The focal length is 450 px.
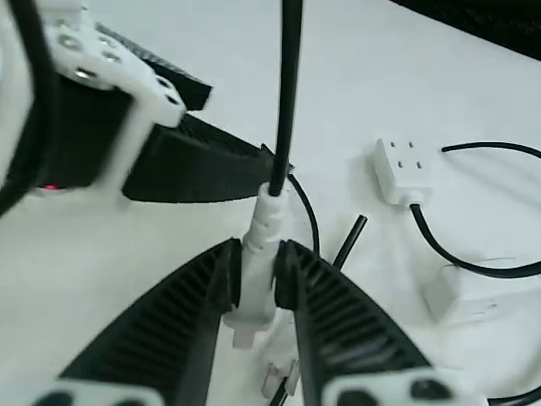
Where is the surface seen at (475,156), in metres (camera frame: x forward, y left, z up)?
(0.316, -0.145, 0.033)

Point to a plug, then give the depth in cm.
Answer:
(254, 295), 13.6 cm

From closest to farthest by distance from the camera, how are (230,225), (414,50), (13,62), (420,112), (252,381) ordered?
(13,62), (252,381), (230,225), (420,112), (414,50)

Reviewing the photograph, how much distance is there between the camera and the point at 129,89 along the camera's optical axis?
0.112m

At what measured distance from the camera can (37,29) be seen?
89 mm

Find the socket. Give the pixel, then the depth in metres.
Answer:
[404,170], 0.268 metres

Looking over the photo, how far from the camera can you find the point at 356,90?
0.361 m

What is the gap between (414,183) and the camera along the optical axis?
0.261 m

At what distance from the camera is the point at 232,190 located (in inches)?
5.75

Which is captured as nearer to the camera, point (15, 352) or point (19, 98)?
point (19, 98)

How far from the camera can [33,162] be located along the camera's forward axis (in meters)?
0.107

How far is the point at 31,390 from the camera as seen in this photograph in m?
0.074

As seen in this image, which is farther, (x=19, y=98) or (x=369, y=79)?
(x=369, y=79)

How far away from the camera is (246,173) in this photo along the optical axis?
0.479 feet

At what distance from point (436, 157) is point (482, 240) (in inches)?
2.81

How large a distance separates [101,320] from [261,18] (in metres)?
0.317

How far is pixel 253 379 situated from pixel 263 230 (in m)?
0.114

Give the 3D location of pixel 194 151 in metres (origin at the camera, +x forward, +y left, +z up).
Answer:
(0.128, 0.022, 0.015)

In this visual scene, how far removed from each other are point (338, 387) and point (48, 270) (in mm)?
217
